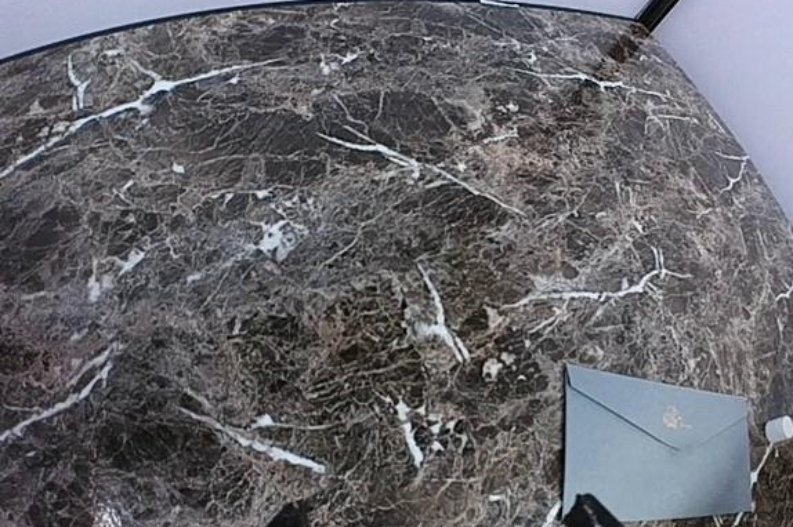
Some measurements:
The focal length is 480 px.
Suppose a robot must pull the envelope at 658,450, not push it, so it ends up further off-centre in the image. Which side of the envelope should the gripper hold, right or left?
right

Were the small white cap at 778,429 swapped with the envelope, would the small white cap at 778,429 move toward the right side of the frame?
no

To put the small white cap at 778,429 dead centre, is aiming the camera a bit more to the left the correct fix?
no

